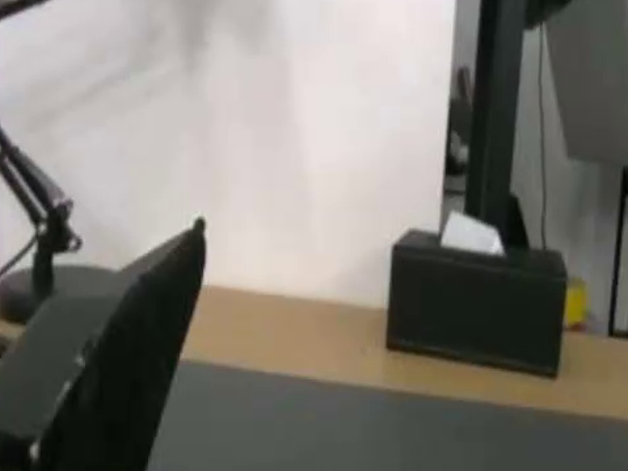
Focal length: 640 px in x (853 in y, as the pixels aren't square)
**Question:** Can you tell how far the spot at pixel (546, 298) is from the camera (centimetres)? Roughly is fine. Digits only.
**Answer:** 65

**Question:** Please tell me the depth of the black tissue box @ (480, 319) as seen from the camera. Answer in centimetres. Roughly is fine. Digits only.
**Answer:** 67

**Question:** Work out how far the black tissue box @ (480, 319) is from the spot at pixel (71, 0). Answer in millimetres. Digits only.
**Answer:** 640

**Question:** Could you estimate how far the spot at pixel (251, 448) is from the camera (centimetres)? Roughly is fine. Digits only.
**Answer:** 50

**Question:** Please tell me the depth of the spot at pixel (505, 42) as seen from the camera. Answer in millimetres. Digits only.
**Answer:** 942

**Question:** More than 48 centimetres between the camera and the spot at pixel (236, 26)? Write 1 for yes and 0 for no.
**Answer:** 1

